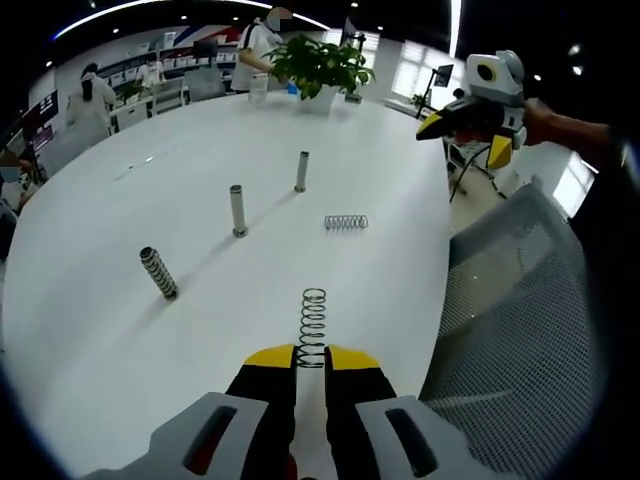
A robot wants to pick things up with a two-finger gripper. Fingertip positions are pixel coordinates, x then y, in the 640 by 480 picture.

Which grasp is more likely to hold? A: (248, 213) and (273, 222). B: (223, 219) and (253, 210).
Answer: B

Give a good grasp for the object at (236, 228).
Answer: [[221, 215], [254, 212]]

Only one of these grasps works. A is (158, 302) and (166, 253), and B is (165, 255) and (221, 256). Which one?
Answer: A

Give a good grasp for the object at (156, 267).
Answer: [[145, 289], [177, 263]]

